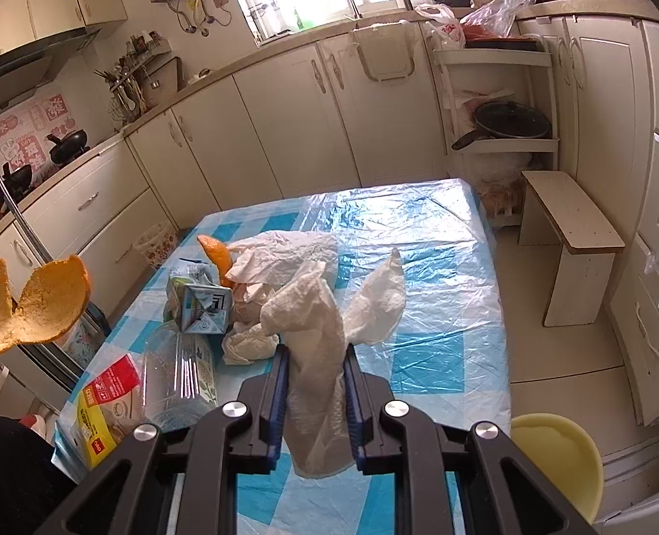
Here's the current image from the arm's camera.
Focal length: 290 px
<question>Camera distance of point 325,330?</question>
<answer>Point 325,330 appears at a camera distance of 9.7 cm.</answer>
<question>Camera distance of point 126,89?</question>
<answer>Point 126,89 appears at a camera distance of 131.6 cm.</answer>
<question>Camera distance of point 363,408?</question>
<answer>Point 363,408 appears at a camera distance of 7.7 cm.</answer>
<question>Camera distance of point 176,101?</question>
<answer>Point 176,101 appears at a camera distance of 104.4 cm.</answer>
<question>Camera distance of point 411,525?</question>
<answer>Point 411,525 appears at a camera distance of 3.8 cm.</answer>
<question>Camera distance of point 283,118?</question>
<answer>Point 283,118 appears at a camera distance of 105.1 cm.</answer>
